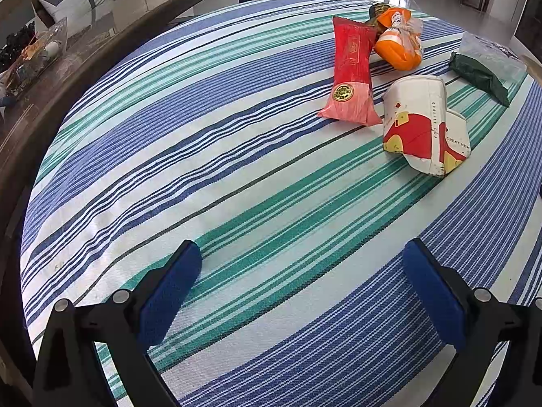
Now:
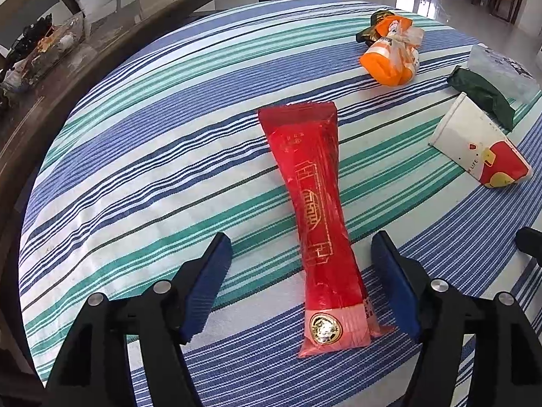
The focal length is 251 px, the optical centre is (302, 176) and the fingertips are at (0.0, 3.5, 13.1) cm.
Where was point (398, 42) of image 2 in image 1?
[404, 31]
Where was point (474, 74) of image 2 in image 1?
[469, 58]
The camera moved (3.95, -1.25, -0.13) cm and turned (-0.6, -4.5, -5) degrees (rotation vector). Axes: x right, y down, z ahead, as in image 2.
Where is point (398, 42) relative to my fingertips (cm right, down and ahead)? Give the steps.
Same point in image 1: (404, 31)
Lens distortion: too large to triangulate
Estimated depth: about 18.6 cm
Right of the camera: about 8.4 cm
Down from the camera: about -11.7 cm
Offset = (right, down, depth) - fingertips = (8.4, -11.7, 18.6) - (0.0, 3.5, 13.1) = (8.4, -15.2, 5.5) cm
Between the fingers? no
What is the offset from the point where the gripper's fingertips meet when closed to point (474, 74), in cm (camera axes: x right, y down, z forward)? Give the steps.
Same point in image 1: (469, 58)
Lens distortion: too large to triangulate
Estimated depth: about 19.5 cm
Right of the camera: about 17.5 cm
Down from the camera: about -10.3 cm
Offset = (right, down, depth) - fingertips = (17.5, -10.3, 19.5) - (0.0, 3.5, 13.1) = (17.5, -13.8, 6.4) cm
Between the fingers? no
